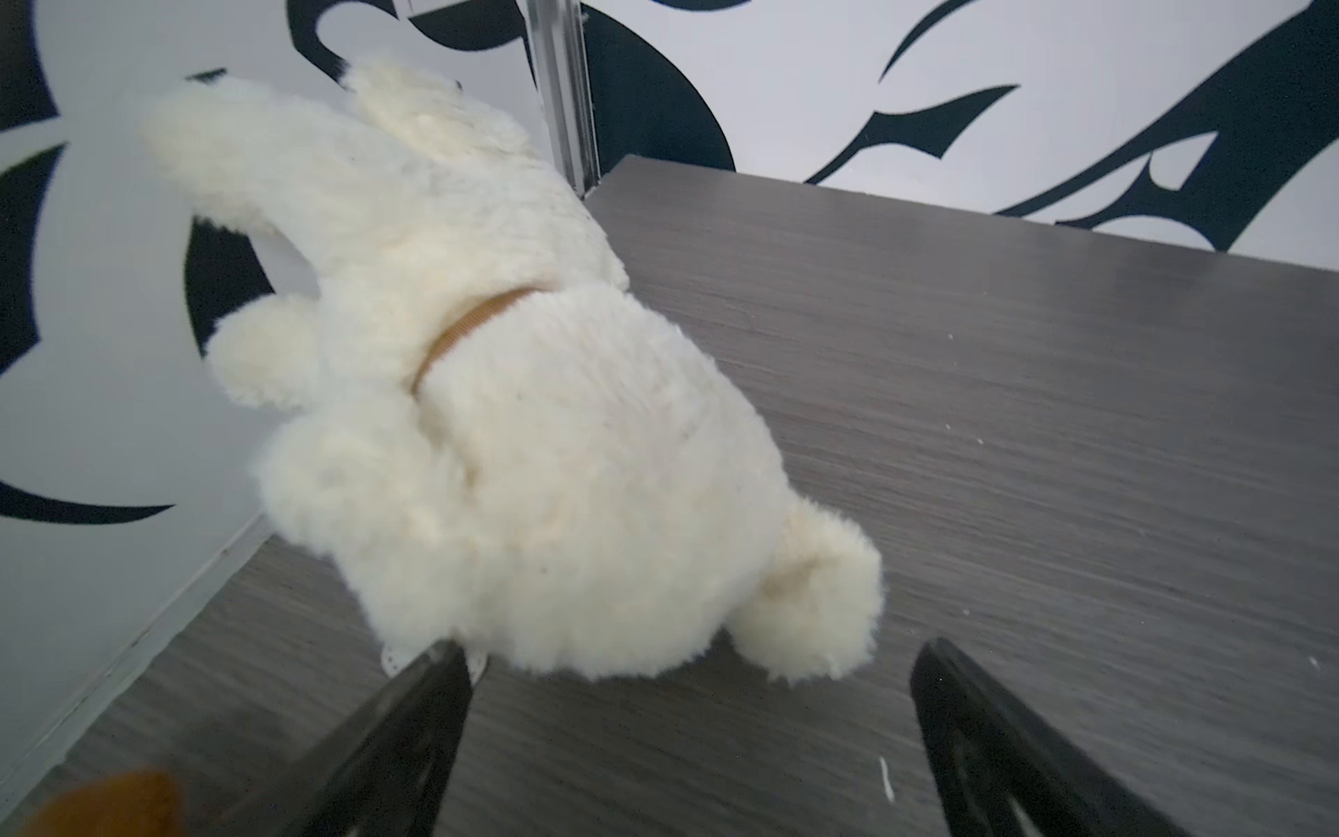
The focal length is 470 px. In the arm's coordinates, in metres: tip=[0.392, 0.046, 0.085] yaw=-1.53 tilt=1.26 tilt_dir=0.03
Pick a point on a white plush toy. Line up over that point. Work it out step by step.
White plush toy: at (523, 463)
Going straight down, the gripper lands at: (674, 753)
Offset right in the image: about -0.033 m
Offset up in the image: about 0.027 m
Image right, in the arm's axes = (cos(yaw), sin(yaw)) = (cos(-1.53), sin(-1.53)) = (0.041, -0.999)
Image up, in the arm's axes = (-sin(yaw), cos(yaw)) = (0.999, 0.041)
Move = offset right * image right + offset up * image up = -0.033 * (0.041, -0.999) + 0.027 * (0.999, 0.041) = (0.026, 0.034) m
Goal = tip + move = (0.392, 0.046) + (0.026, 0.034) = (0.418, 0.080) m
Length of the move = sqrt(0.026^2 + 0.034^2) = 0.043 m
Lined up before moving (within 0.02 m)? 0.043 >= 0.02, so no
